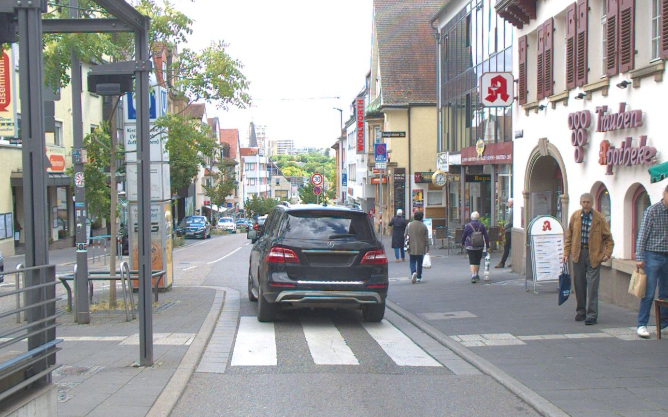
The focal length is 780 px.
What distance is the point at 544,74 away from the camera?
16733mm

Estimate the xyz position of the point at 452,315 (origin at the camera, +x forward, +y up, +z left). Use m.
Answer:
(12.43, -1.64, -1.90)

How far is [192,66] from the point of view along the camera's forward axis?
45.4 feet

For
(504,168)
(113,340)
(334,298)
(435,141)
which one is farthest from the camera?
(435,141)

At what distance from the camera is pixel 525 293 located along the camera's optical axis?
15160mm

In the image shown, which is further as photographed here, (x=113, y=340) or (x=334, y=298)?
(x=334, y=298)

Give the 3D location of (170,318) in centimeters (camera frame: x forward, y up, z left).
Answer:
(1189, -160, 250)

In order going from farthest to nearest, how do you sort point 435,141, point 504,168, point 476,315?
point 435,141, point 504,168, point 476,315

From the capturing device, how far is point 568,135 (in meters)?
15.4

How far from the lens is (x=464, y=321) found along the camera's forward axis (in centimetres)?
1190

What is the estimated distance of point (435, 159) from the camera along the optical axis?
45.9m

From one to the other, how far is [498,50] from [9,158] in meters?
19.1

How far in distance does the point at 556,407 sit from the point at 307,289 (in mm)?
4826

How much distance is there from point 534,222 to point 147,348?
30.4 feet

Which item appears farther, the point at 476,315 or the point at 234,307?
the point at 234,307

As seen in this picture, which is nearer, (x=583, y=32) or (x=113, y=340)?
(x=113, y=340)

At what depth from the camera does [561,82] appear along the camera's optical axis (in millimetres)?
16166

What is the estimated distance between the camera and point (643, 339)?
9531 millimetres

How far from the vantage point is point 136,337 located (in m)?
9.94

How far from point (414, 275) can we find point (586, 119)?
5.42 metres

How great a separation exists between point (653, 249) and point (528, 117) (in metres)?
8.86

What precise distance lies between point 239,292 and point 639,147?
8446 mm

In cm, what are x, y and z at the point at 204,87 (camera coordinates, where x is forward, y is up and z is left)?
(1275, 189, 211)
